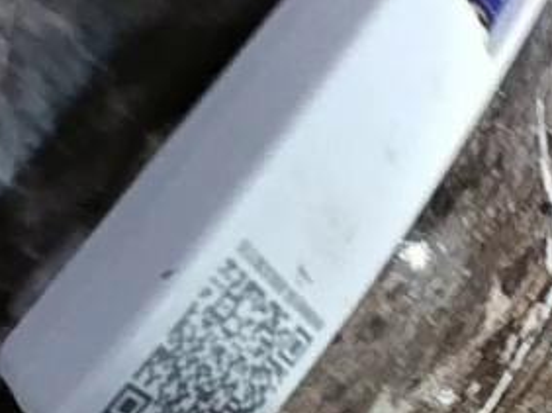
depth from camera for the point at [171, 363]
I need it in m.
approximately 0.083 metres
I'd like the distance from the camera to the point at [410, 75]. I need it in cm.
approximately 9.7 centimetres
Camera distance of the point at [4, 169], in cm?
approximately 8.2 centimetres
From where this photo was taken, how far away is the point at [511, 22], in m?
approximately 0.113 metres
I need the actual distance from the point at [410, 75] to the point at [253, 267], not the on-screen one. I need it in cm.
approximately 3.7 centimetres
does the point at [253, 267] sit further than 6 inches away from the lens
no
